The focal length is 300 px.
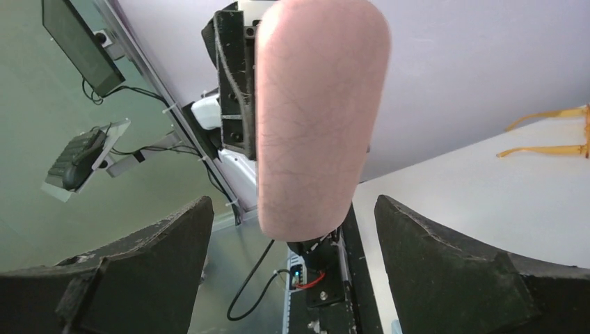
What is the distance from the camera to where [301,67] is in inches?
4.80

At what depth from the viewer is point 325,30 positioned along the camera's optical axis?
117 mm

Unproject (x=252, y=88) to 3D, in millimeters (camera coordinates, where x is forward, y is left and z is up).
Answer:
(195, 30, 51)

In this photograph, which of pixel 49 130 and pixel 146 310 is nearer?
pixel 146 310

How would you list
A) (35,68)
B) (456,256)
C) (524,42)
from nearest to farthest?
(456,256), (524,42), (35,68)

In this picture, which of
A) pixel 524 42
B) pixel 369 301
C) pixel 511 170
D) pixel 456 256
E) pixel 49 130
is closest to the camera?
pixel 456 256

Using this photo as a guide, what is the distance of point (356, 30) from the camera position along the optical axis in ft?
0.39

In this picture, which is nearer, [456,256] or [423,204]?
[456,256]

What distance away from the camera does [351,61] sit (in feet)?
0.41

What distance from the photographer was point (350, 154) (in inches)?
6.09

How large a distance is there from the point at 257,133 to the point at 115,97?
31.89 inches

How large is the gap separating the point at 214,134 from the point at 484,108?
0.67m

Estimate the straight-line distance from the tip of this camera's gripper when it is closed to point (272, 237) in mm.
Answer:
58

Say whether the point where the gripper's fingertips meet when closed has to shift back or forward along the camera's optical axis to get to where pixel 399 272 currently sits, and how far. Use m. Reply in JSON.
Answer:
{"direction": "back", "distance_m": 0.034}

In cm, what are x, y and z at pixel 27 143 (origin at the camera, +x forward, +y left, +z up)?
(109.4, 99.9, 8.8)

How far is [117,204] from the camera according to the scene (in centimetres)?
122.7

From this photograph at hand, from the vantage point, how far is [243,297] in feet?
2.06

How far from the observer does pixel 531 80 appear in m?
0.72

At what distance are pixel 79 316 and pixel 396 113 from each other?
2.587 ft

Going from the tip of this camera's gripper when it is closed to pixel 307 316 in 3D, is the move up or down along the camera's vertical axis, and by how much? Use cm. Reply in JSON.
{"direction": "down", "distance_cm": 24.1}

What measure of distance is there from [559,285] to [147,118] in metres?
0.90

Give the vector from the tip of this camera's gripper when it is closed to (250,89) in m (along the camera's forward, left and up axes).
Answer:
(0.044, 0.029, 0.068)

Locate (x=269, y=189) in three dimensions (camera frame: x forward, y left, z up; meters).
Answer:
(0.165, 0.016, -0.012)

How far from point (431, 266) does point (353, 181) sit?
8.7 centimetres

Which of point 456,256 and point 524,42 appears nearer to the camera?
point 456,256

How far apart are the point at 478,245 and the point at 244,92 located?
0.502 ft

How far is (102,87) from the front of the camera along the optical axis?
2.291 feet
